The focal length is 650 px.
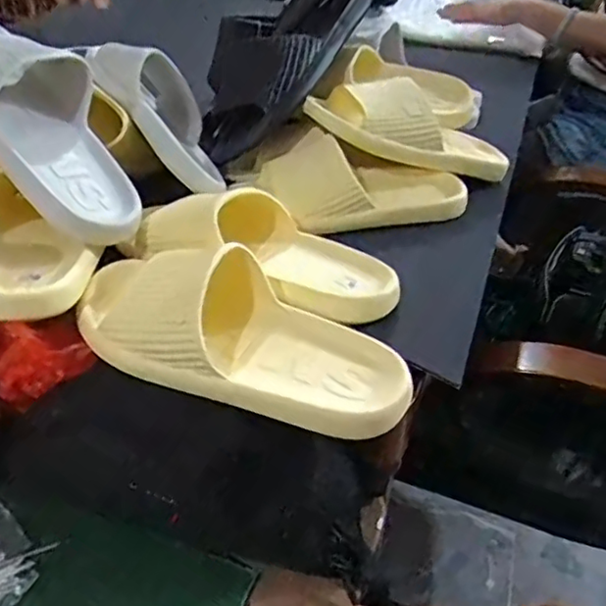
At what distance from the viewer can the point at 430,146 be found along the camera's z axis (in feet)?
2.279

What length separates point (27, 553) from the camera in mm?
425

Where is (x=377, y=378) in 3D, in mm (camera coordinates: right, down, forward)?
(52, 52, 452)

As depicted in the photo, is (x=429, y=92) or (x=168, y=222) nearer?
(x=168, y=222)

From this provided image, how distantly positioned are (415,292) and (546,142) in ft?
3.172

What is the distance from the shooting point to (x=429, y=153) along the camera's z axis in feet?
2.272

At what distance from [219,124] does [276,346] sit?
37.3cm

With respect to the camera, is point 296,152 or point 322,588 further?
point 296,152

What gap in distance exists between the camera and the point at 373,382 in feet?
1.473

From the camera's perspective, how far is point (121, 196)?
22.11 inches

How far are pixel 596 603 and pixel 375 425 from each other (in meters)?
1.151

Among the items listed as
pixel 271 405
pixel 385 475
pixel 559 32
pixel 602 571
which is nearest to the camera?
pixel 271 405

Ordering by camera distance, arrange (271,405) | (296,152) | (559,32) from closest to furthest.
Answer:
(271,405) < (296,152) < (559,32)

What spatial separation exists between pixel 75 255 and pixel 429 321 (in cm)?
36.2

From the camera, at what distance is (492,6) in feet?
4.041

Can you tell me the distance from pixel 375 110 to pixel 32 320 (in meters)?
0.398

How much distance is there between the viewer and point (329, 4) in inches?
39.52

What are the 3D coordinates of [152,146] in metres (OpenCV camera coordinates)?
(-0.147, -0.152, 0.631)

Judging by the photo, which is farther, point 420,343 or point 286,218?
point 420,343

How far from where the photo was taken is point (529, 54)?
1189mm

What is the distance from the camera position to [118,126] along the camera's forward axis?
64.9 centimetres

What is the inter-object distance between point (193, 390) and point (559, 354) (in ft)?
1.487

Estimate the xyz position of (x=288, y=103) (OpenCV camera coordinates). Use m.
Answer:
(-0.015, -0.209, 0.679)
